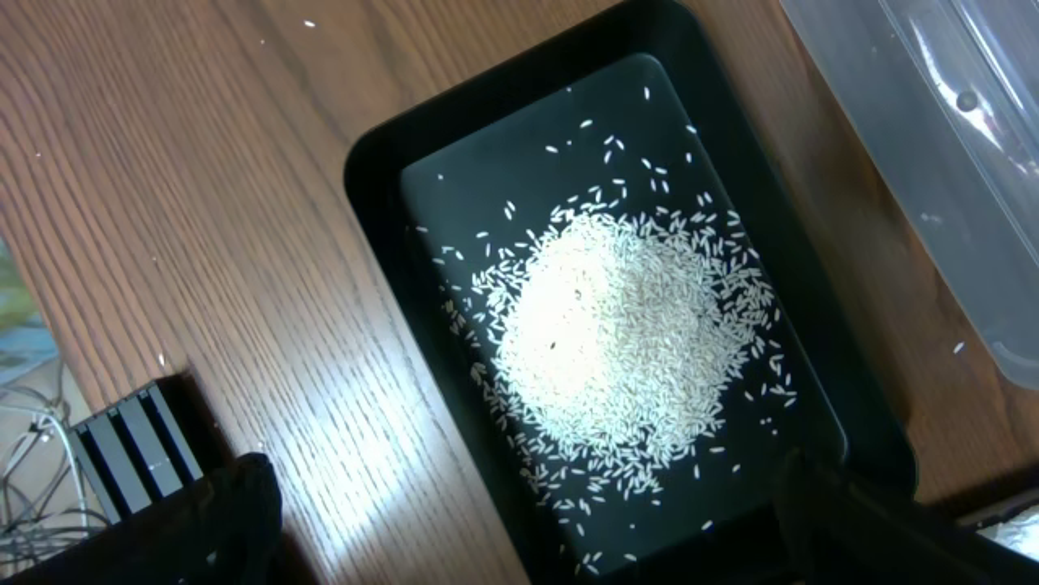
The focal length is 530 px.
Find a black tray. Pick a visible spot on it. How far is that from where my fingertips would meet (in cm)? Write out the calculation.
Where the fingertips would meet: at (518, 480), depth: about 9.5 cm
Black tray: at (452, 160), depth: about 28.7 cm
Forward = object depth - fingertip depth = 28.7 - 9.5 = 19.2 cm
Right of the fingertips: about -3.8 cm
Down from the fingertips: about -10.6 cm
Total distance = sqrt(forward^2 + right^2 + down^2) = sqrt(19.2^2 + (-3.8)^2 + (-10.6)^2) = 22.3 cm
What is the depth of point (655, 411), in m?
0.281
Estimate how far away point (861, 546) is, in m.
0.067
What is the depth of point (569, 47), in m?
0.265
